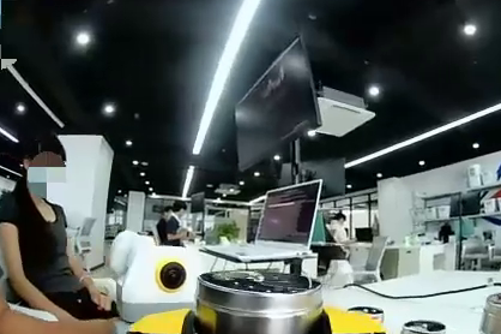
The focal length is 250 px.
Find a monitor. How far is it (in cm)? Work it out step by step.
Pixel: (289, 210)
Edges: (284, 241), (292, 186)
Span in the image = √((292 - 284)² + (241 - 186)²) = 56 px
Physical span ≈ 20.7 cm
Depth = focal length × physical span / span in the image = 250 × 20.7 / 56 = 92.4 cm
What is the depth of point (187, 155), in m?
5.822
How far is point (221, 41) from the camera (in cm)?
248.1
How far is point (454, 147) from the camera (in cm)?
404.6
